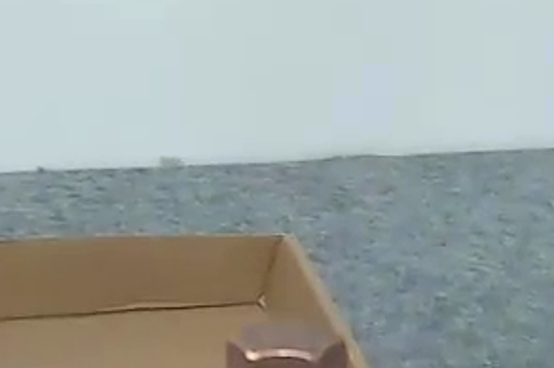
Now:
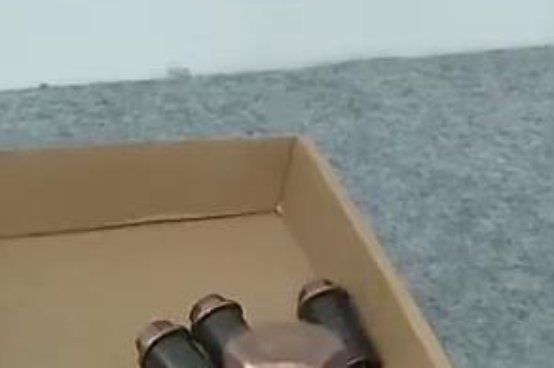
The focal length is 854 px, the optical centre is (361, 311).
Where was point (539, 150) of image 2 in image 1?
[511, 252]
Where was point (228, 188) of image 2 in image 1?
[214, 280]
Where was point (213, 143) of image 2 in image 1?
[203, 238]
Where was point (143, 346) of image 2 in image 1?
out of view
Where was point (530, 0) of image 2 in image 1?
[507, 108]
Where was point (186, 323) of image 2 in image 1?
out of view
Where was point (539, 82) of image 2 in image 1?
[514, 185]
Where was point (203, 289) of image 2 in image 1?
out of view
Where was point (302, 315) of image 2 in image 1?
out of view
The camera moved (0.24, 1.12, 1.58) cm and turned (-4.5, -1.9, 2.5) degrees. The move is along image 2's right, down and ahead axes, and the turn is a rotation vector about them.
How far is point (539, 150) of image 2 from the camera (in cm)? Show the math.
Same point in image 1: (511, 252)
Lens distortion: small
With the camera's turn undone = (511, 252) rotated by (4.5, 1.9, -2.5) degrees = (538, 176)
Parallax in y = 176 - 150 = 26 px
Pixels from centre = 176 - 311 = -135 px
Depth = (focal length * move down - pixels from centre * move ahead) / parallax = (854 * 1.12 - (-135) * 1.58) / 26 = (956.48 - (-213.3)) / 26 = 1169.78 / 26 = 45.0 cm
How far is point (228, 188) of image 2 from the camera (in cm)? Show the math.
Same point in image 1: (214, 280)
Lens distortion: small
With the camera's turn undone = (214, 280) rotated by (4.5, 1.9, -2.5) degrees = (240, 219)
Parallax in y = 219 - 188 = 31 px
Pixels from centre = 219 - 311 = -92 px
Depth = (focal length * move down - pixels from centre * move ahead) / parallax = (854 * 1.12 - (-92) * 1.58) / 31 = (956.48 - (-145.36)) / 31 = 1101.84 / 31 = 35.5 cm
